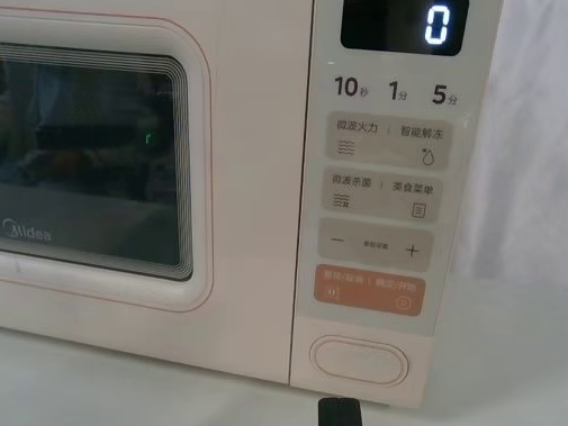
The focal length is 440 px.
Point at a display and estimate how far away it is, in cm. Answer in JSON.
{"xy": [404, 23], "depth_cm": 19.0}
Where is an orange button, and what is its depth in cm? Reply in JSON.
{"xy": [370, 291], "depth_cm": 24.1}
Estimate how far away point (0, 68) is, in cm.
24.1
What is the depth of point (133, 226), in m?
0.264
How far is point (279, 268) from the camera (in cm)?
24.7
